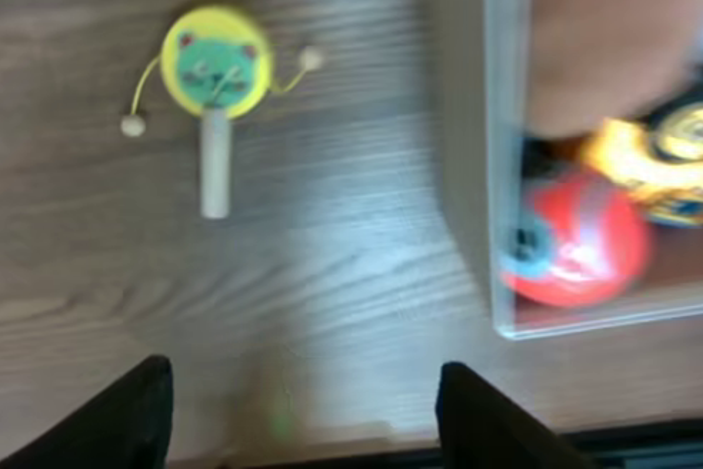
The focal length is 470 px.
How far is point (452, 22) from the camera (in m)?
0.19
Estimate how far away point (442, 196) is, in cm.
26.8
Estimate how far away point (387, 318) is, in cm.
31.5
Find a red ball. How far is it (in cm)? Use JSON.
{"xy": [577, 259], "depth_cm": 17.5}
